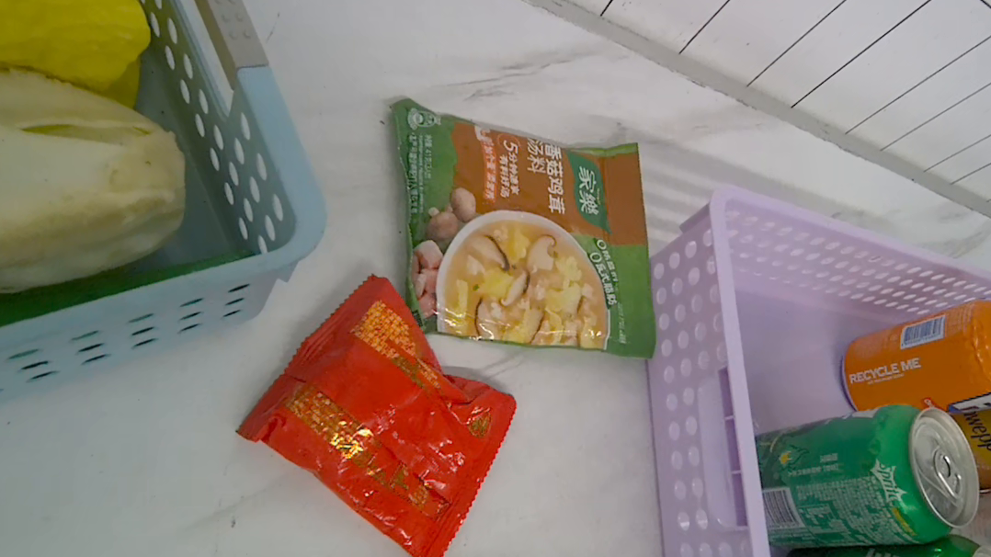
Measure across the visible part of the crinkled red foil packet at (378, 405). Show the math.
Physical size: about 9.8 cm
Opposite edges: (299, 347), (482, 481)
Apparent size = sqrt((482 - 299)^2 + (481 - 347)^2) = 227 px
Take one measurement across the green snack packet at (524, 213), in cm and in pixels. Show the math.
Physical size: about 11.4 cm
Opposite edges: (510, 342), (533, 139)
Apparent size = sqrt((533 - 510)^2 + (342 - 139)^2) = 204 px
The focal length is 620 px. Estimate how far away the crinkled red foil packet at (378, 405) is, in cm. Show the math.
Depth = focal length * physical size / apparent size = 620 * 9.8 / 227 = 26.8 cm
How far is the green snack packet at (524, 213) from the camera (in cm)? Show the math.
Depth = focal length * physical size / apparent size = 620 * 11.4 / 204 = 34.6 cm
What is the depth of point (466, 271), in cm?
31.2
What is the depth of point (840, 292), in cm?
44.5
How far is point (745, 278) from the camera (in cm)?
41.2
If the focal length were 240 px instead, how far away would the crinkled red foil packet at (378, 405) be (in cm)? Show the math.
Depth = focal length * physical size / apparent size = 240 * 9.8 / 227 = 10.4 cm
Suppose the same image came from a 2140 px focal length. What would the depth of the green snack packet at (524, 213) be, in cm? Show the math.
Depth = focal length * physical size / apparent size = 2140 * 11.4 / 204 = 119.6 cm
